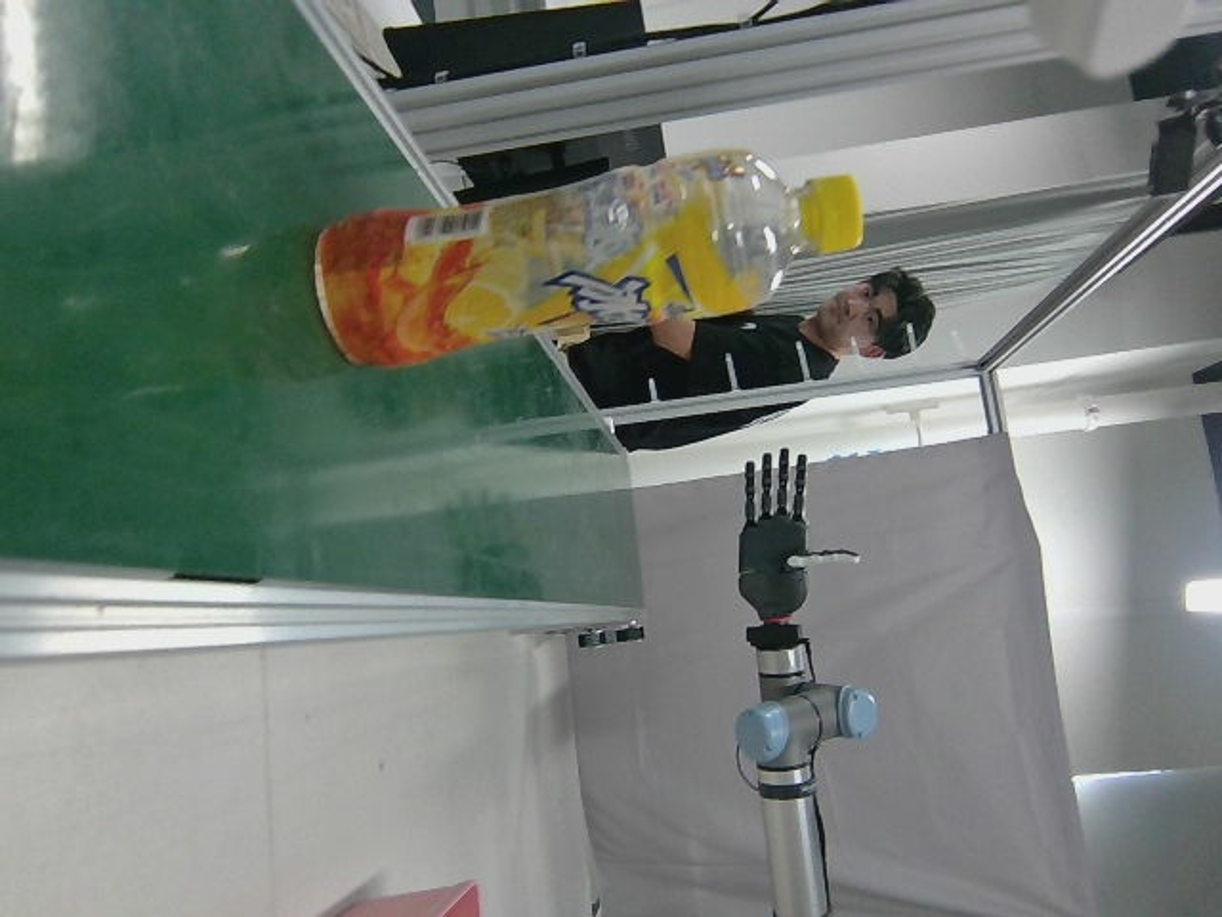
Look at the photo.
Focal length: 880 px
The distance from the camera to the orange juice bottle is 33 cm.
